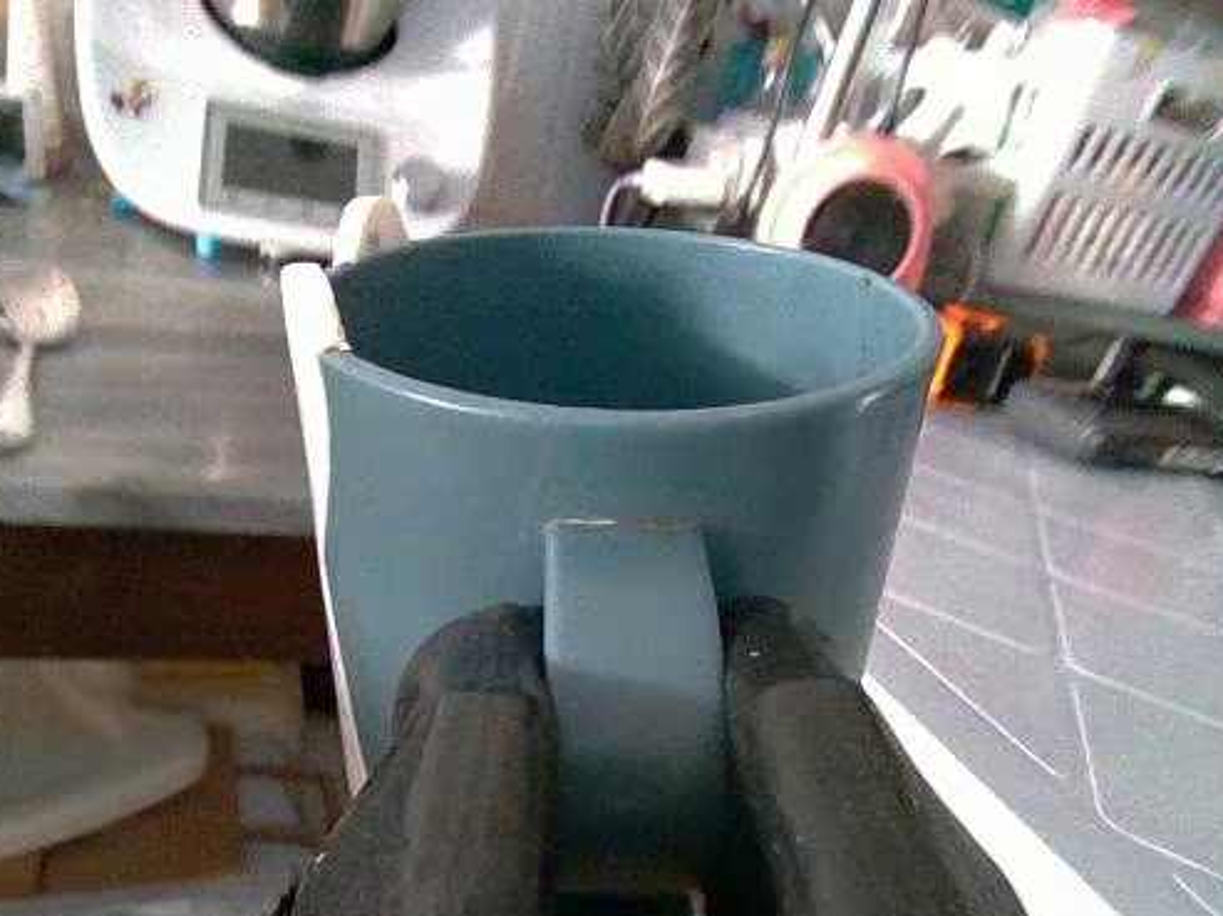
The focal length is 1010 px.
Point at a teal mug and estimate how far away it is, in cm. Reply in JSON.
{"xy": [618, 428], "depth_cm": 8.5}
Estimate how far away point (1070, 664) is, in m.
0.371
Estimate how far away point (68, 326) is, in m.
0.464
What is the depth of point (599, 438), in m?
0.085
